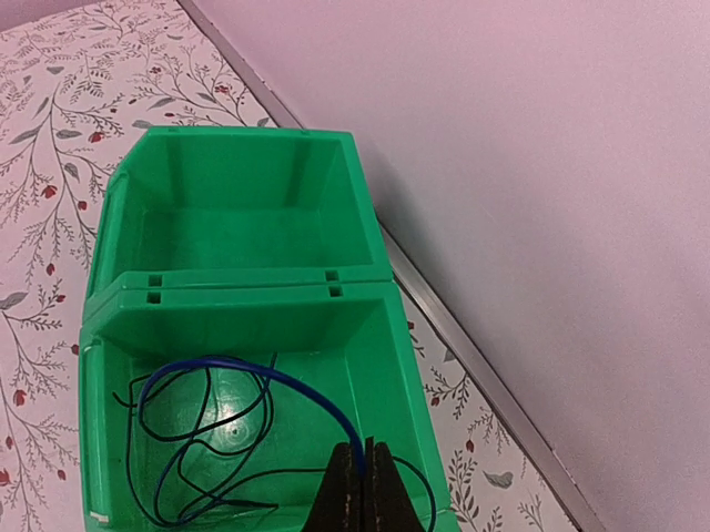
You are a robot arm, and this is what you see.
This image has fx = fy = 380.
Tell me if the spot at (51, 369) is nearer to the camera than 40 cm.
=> Yep
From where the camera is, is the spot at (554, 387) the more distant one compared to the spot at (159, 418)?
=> Yep
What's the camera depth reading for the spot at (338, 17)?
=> 27.9 cm
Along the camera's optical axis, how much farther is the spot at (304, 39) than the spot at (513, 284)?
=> 7.1 cm
